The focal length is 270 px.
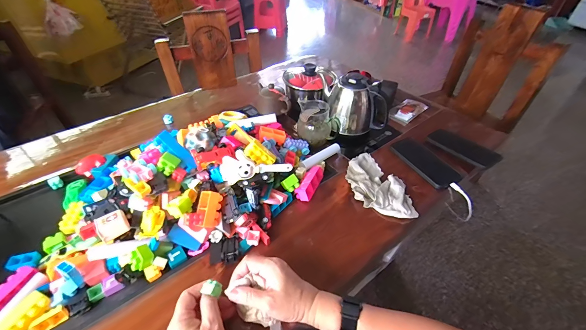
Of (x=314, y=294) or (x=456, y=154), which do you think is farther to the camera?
(x=456, y=154)

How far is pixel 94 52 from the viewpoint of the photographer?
2129 millimetres

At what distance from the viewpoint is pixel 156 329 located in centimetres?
38.0

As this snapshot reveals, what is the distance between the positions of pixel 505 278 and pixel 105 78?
3.049 metres

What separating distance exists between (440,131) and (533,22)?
34.21 inches

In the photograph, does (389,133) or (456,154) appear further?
(389,133)

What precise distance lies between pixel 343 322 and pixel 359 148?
0.499 m

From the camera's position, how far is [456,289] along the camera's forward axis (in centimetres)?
113.0

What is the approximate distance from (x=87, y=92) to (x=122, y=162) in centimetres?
213.2

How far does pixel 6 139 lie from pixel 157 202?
1.062 metres

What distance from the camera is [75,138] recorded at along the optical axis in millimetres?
710

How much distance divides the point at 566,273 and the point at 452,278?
507 millimetres

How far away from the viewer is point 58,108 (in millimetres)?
1524

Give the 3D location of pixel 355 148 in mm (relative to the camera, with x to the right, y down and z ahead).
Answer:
(182, -48, 773)

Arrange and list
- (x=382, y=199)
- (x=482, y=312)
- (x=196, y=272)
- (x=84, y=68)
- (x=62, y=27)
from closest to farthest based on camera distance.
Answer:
(x=196, y=272)
(x=382, y=199)
(x=482, y=312)
(x=62, y=27)
(x=84, y=68)

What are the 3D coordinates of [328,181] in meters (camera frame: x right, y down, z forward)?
(0.081, 0.038, 0.603)

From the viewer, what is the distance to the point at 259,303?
345 mm

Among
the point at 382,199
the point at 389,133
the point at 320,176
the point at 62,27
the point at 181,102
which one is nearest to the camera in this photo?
the point at 382,199

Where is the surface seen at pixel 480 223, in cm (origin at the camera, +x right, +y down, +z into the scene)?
(97.6, 30.2, 137.9)

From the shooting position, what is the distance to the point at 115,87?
2341mm

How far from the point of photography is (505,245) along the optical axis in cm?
128.3

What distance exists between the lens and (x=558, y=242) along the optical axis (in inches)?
49.30

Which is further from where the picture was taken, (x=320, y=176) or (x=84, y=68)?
(x=84, y=68)
